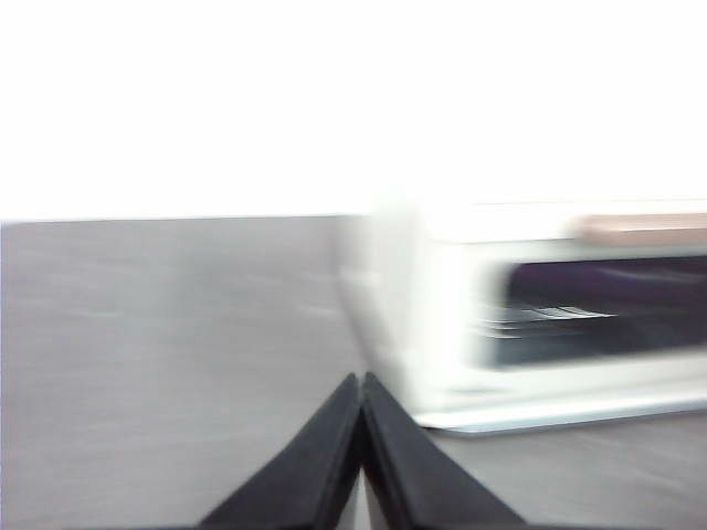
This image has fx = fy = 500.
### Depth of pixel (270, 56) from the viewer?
Around 65 cm.

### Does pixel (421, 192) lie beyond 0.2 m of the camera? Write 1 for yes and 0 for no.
1

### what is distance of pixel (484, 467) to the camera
Around 37 cm.

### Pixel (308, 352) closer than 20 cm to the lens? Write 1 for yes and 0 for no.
0

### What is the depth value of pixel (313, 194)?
Around 75 cm.

